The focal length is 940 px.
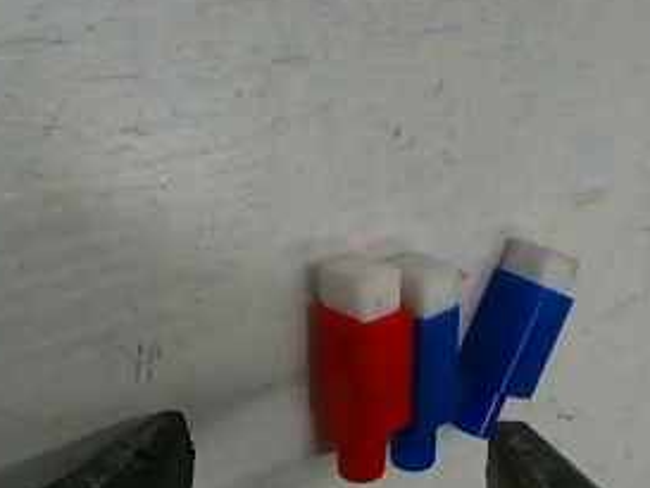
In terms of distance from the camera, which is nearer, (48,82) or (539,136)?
(48,82)

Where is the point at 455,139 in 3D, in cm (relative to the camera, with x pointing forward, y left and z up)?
(17.2, -2.4, 1.9)

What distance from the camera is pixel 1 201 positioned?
12.8 cm

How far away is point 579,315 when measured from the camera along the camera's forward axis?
20.9cm

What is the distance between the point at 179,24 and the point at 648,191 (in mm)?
121

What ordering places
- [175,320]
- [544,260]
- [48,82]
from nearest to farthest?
[48,82], [175,320], [544,260]

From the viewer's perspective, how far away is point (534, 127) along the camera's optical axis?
0.601 feet

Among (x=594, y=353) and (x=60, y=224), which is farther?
(x=594, y=353)

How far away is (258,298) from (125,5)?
2.01 inches

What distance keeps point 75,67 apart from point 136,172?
17 millimetres

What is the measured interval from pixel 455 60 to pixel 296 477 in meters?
0.08

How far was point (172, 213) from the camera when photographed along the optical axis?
5.63 inches

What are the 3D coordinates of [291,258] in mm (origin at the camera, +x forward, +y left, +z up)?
(158, 5, -3)

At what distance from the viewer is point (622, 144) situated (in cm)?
20.0

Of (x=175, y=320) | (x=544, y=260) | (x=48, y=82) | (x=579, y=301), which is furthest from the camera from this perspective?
(x=579, y=301)

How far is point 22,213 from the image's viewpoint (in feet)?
0.43

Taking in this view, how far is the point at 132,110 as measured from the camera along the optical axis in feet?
0.44

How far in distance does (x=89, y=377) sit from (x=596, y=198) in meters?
0.12

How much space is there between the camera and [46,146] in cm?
13.0

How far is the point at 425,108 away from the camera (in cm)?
16.6

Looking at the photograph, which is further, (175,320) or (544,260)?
(544,260)

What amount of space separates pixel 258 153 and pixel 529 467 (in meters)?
0.07

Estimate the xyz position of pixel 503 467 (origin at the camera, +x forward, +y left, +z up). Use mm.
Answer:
(120, -24, -29)
